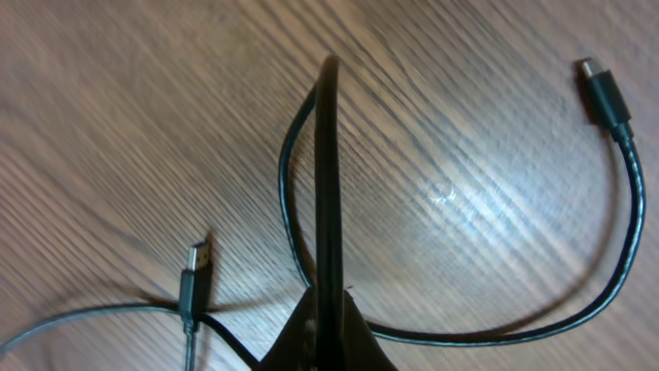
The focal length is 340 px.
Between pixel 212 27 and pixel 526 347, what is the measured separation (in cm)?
22.0

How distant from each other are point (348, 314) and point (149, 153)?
148 millimetres

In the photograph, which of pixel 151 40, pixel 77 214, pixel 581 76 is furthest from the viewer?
pixel 77 214

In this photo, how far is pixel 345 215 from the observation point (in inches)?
6.55

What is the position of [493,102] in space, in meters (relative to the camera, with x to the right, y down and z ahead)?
(0.073, -0.037, 0.149)

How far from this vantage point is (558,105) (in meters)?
0.15

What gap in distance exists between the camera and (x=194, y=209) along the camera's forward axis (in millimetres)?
176

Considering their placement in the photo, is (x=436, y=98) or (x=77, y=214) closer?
(x=436, y=98)

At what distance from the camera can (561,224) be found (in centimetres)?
15.3

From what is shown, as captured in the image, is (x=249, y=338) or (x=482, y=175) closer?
(x=482, y=175)

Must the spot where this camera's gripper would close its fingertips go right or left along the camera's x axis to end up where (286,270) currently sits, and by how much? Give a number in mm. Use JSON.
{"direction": "left", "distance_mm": 22}

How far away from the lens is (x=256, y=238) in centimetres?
17.4

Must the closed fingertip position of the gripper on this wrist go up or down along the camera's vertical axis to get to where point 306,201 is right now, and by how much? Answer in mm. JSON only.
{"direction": "up", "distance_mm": 26}

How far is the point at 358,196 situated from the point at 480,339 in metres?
0.10

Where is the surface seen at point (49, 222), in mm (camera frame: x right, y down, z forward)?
(-160, 21, 188)

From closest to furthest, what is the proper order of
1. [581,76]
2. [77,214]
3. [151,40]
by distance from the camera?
1. [581,76]
2. [151,40]
3. [77,214]

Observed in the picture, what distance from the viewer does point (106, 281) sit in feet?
0.62

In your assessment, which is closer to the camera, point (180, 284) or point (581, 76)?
point (581, 76)

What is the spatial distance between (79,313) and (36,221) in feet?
0.20

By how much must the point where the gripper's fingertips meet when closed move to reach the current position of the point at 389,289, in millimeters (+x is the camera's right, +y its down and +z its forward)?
(31, 18, 74)

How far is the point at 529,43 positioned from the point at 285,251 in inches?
5.84

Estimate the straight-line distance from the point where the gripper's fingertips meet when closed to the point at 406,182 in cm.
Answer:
8.2

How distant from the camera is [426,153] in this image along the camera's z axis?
0.16 metres

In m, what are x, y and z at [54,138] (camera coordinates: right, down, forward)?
(-0.150, -0.026, 0.180)

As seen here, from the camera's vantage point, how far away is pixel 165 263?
0.18 metres

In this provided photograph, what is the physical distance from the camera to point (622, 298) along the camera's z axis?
155mm

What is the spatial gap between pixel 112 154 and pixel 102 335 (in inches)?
4.29
